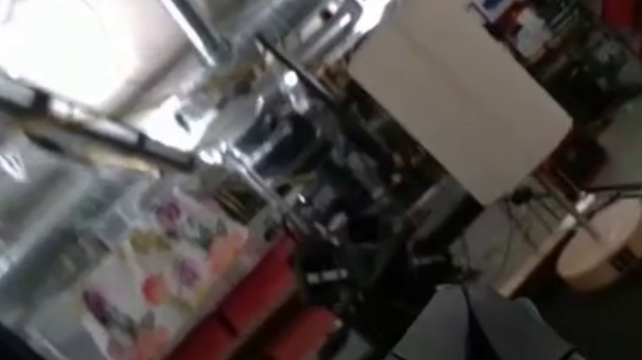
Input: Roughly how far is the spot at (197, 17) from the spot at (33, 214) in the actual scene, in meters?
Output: 1.702 m
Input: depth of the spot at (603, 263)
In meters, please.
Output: 0.608 m
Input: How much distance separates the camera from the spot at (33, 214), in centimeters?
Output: 393.1 cm
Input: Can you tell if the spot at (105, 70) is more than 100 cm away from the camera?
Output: Yes
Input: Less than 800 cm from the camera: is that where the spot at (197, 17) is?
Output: Yes
